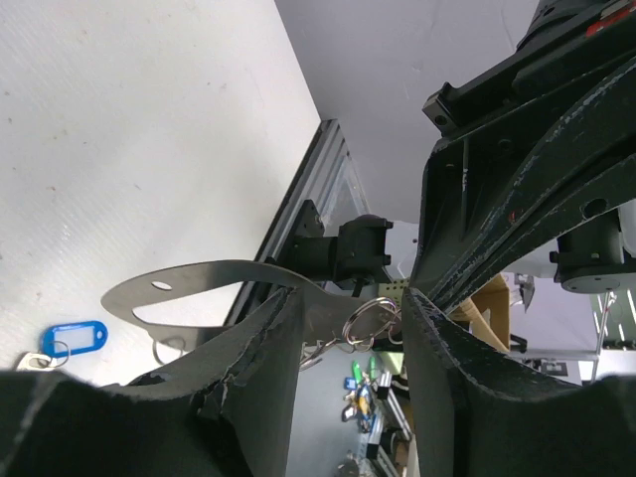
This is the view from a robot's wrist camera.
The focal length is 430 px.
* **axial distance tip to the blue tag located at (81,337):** 65 mm
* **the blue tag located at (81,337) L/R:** Left
